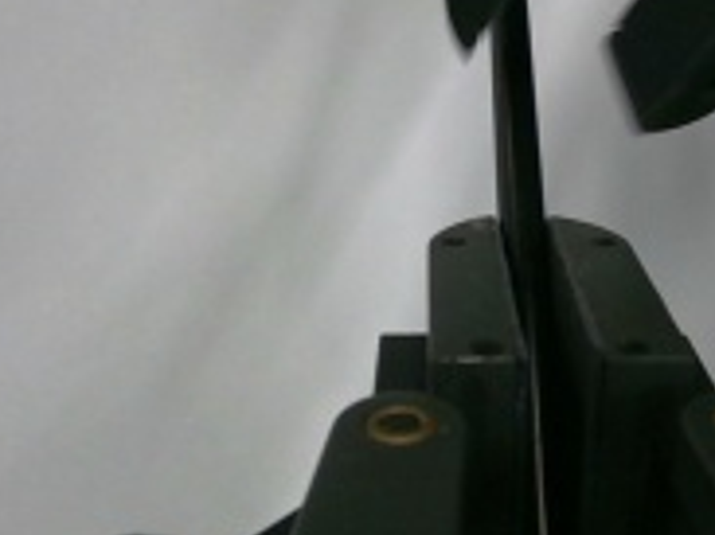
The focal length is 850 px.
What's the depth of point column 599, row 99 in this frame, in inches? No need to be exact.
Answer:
approximately 8 inches
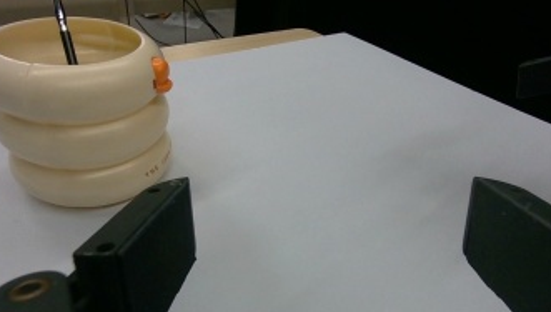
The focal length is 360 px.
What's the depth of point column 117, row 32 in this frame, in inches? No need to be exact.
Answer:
approximately 10 inches
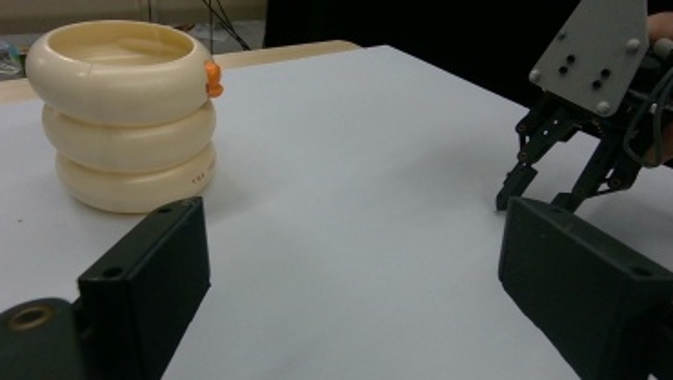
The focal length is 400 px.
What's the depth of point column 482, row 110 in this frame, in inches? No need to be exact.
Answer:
approximately 20 inches
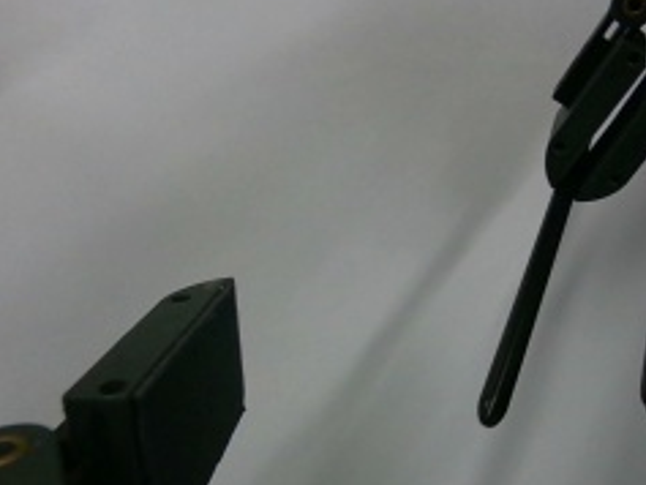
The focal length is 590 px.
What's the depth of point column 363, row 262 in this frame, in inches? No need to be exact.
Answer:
approximately 7 inches
